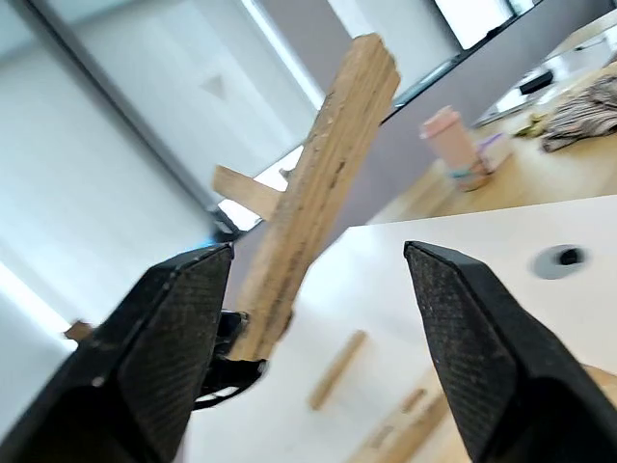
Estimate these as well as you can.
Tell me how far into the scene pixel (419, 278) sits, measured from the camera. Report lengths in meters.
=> 0.092 meters.
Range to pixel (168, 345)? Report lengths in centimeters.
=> 6.3 centimeters.
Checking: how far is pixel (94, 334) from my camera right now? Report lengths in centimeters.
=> 5.7 centimeters.
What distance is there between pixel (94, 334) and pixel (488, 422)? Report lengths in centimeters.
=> 8.1 centimeters.
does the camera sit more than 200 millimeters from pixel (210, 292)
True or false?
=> False.
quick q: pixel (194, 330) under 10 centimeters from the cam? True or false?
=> True.
